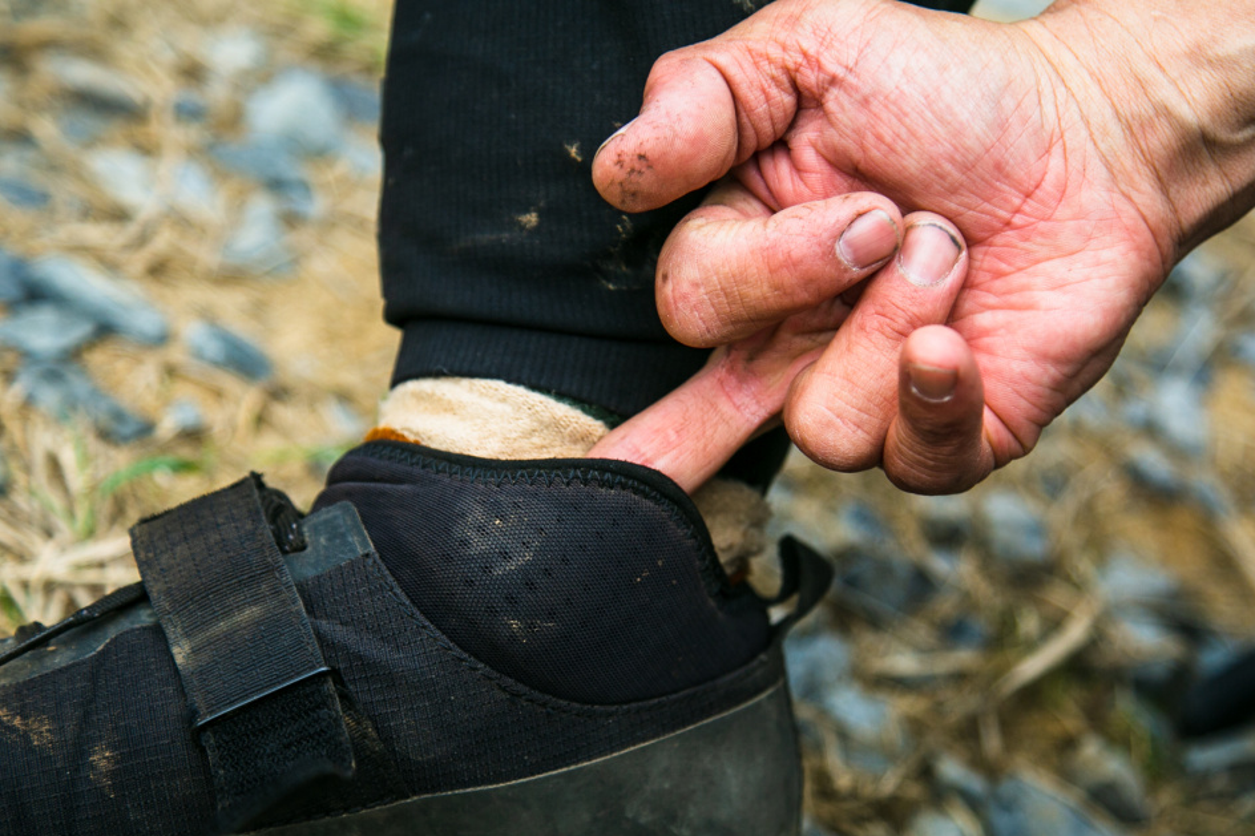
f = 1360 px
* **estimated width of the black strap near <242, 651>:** 3 cm
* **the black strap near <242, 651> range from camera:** 30 cm
